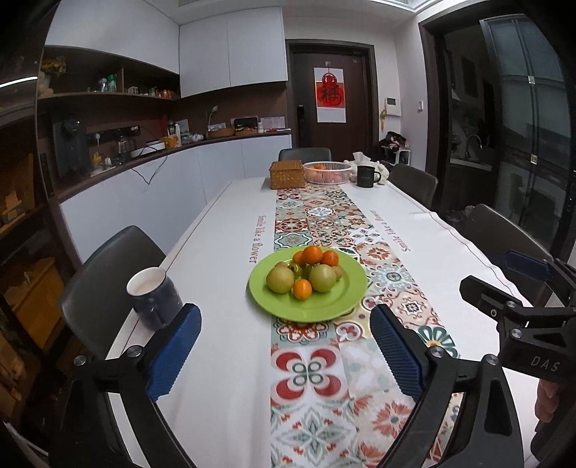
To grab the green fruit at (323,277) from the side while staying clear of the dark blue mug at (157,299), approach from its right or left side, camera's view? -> right
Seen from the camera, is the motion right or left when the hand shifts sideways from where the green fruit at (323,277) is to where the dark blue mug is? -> left
